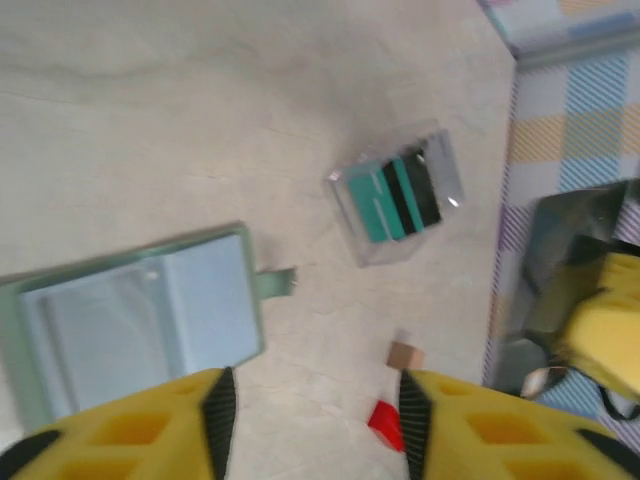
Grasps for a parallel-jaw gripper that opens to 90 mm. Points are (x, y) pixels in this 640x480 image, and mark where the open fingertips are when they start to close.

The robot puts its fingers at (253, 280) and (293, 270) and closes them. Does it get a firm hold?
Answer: Yes

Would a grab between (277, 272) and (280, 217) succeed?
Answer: No

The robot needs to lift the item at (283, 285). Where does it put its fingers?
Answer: [[273, 308], [275, 253]]

